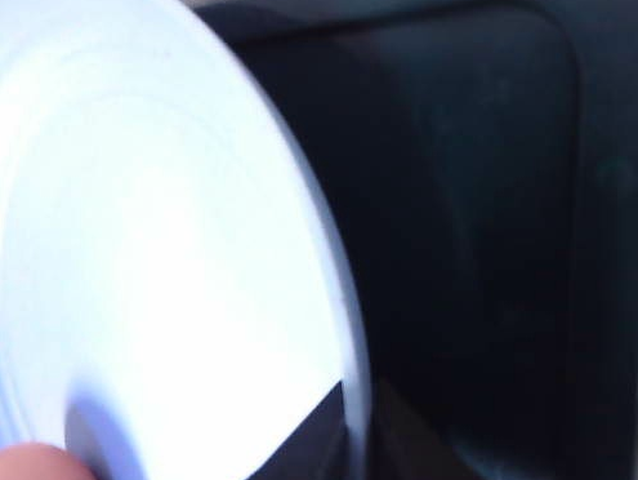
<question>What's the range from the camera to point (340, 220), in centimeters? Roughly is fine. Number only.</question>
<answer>13</answer>
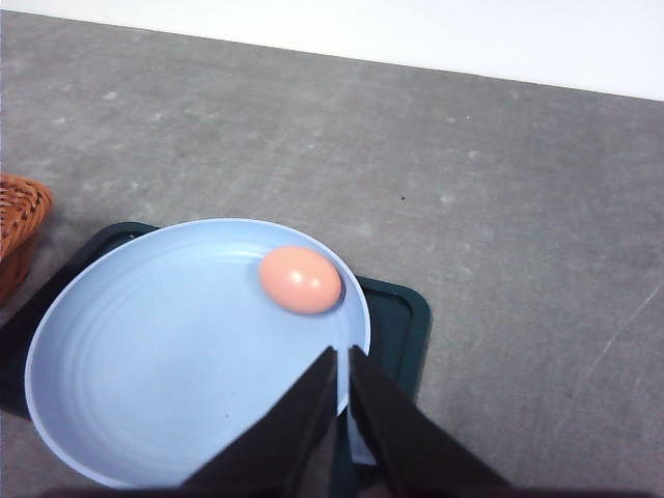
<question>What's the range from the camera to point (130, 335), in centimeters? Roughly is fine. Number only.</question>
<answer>31</answer>
